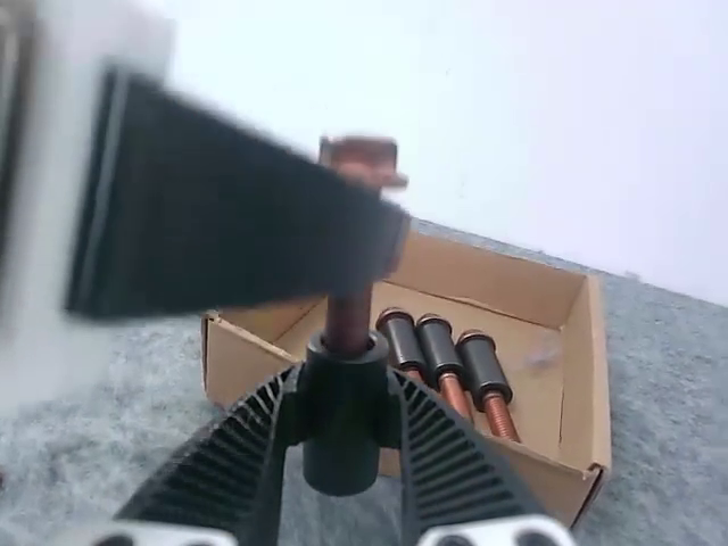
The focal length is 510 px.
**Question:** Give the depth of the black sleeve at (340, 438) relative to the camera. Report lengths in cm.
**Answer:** 11.8 cm.

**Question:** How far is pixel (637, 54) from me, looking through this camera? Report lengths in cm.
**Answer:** 36.3 cm.

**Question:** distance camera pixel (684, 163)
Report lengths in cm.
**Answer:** 37.6 cm.

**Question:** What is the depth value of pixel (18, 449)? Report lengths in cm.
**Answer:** 18.1 cm.

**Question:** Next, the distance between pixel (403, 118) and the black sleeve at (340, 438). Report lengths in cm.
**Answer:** 38.1 cm.

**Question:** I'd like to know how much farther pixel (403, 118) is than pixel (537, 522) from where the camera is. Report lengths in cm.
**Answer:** 38.2 cm.

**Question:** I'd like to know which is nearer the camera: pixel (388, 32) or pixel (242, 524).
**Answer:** Pixel (242, 524).

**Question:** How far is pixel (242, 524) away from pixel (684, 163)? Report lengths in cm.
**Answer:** 40.4 cm.

